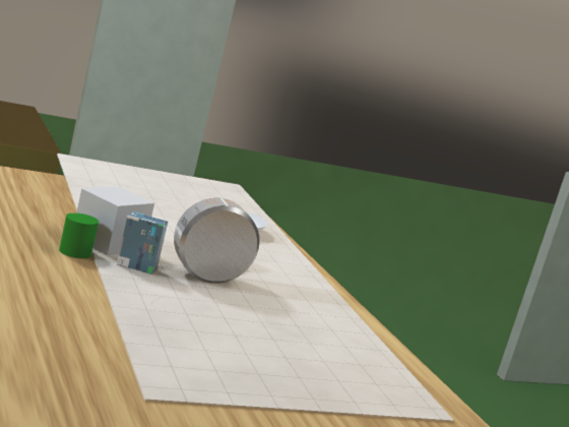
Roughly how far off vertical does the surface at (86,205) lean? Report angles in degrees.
0
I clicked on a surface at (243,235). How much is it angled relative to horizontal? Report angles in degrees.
90
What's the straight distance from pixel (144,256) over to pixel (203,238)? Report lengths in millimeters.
62
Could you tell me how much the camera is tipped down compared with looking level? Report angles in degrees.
14
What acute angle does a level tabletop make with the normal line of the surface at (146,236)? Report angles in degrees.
0
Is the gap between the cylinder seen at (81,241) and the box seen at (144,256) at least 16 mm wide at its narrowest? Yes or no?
yes
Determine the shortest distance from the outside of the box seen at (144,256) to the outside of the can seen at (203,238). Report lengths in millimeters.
10
